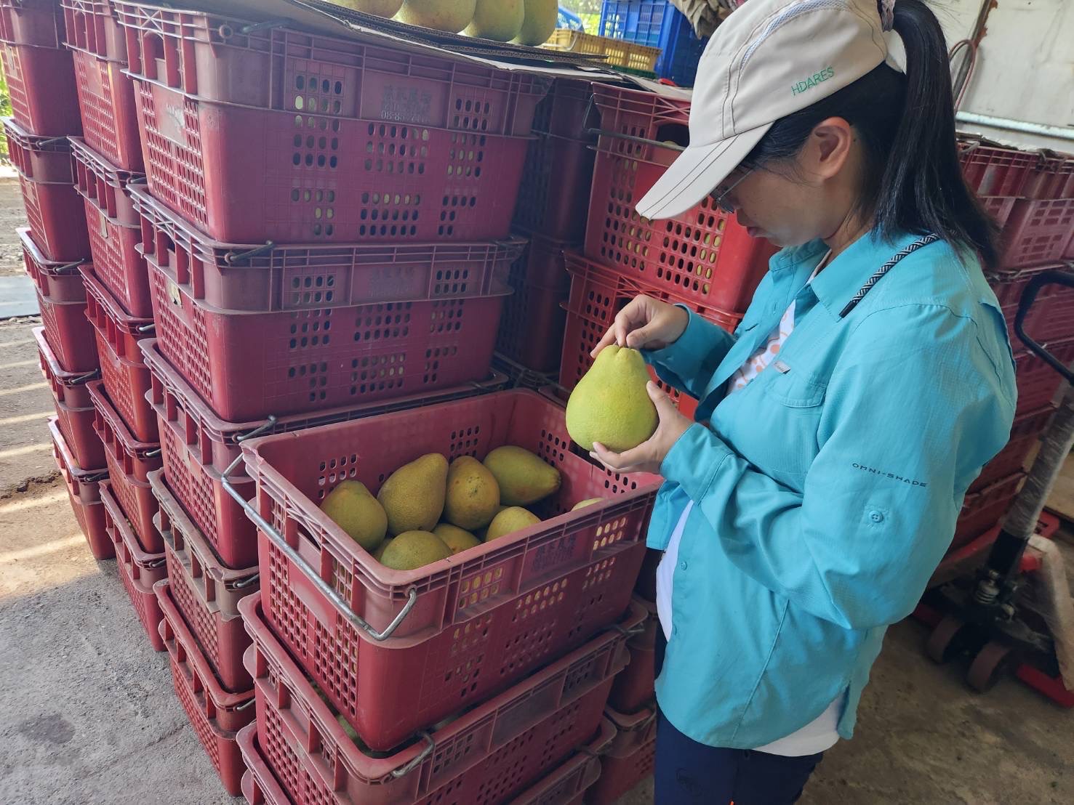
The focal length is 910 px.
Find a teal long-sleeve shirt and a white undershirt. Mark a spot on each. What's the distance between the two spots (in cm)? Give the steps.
Teal long-sleeve shirt: at (822, 480), depth ~ 97.1 cm
White undershirt: at (669, 560), depth ~ 130.5 cm
Offset in the image plane ~ 18.4 cm
Depth offset = 130.5 - 97.1 = 33.4 cm
Total distance = sqrt(offset in the image plane**2 + depth offset**2) = sqrt(18.4**2 + 33.4**2) = 38.1 cm
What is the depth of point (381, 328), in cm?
163.0
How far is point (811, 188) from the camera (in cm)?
102.9
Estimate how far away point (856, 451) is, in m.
0.95
